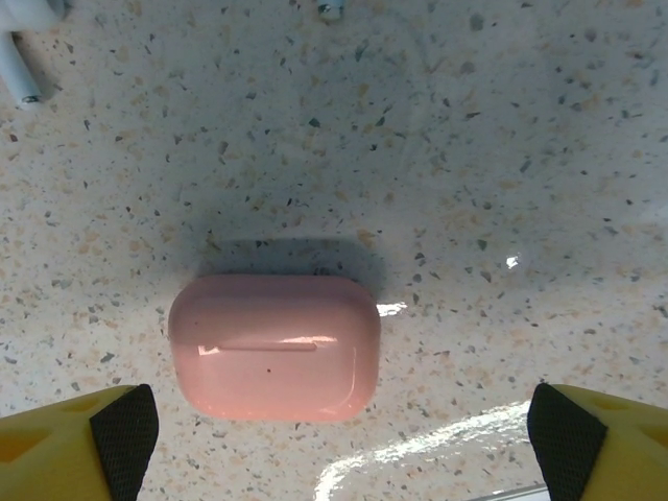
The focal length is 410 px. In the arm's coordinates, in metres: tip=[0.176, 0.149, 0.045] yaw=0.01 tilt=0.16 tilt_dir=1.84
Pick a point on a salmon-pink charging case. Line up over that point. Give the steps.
Salmon-pink charging case: pixel (282, 349)
Going straight down, the gripper lands at: (343, 367)
Error right in the image: about -0.016 m
Error up in the image: about 0.005 m
Image right, in the arm's axes = (cos(yaw), sin(yaw)) = (cos(0.01), sin(0.01)) = (1.000, 0.010)
Image up, in the arm's axes = (-sin(yaw), cos(yaw)) = (-0.010, 1.000)
Move = error right * image right + error up * image up = -0.016 * (1.000, 0.010) + 0.005 * (-0.010, 1.000) = (-0.016, 0.005) m
Target = tip + move = (0.176, 0.149) + (-0.016, 0.005) = (0.160, 0.154) m
Distance to move = sqrt((-0.016)^2 + 0.005^2) = 0.017 m
Lined up before the move (within 0.02 m)? 0.017 < 0.02, so yes
